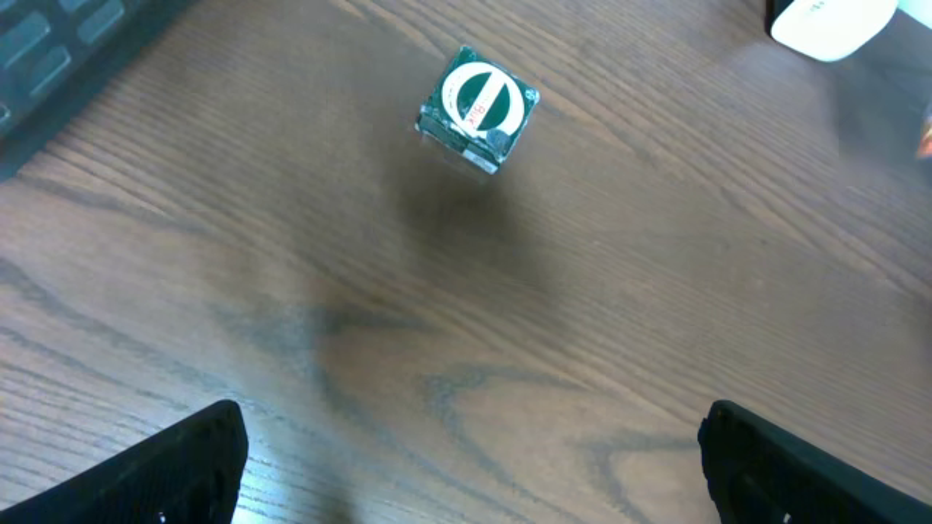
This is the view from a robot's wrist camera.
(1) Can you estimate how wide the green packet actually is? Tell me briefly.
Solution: It's about 6.2cm across.
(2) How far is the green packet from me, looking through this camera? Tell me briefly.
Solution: It's roughly 30.0cm from the lens.
